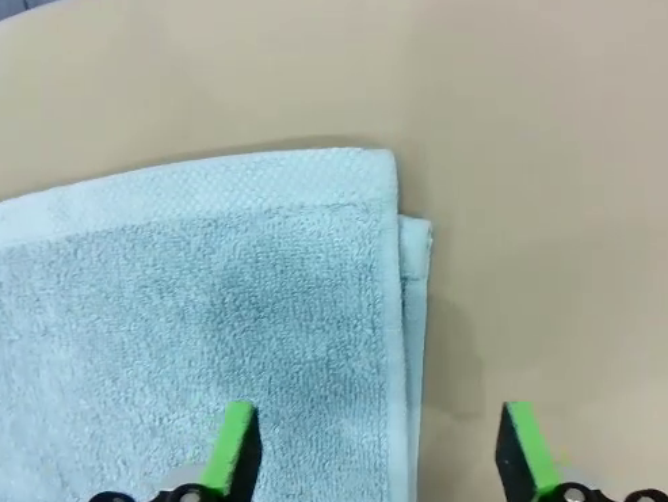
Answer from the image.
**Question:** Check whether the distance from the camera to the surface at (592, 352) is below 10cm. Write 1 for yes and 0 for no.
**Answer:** 0

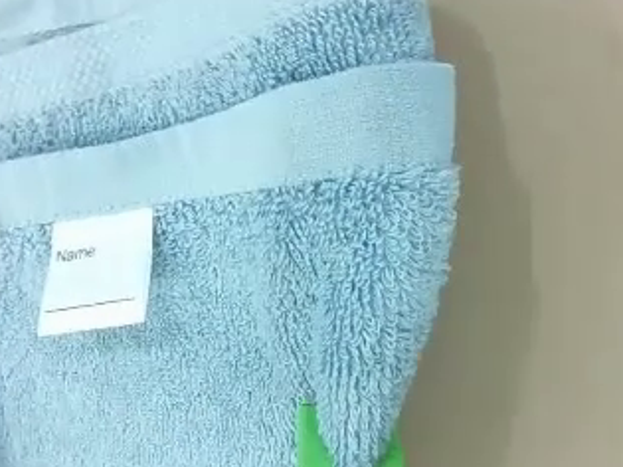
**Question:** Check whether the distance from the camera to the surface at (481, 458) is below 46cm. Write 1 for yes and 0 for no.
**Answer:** 1

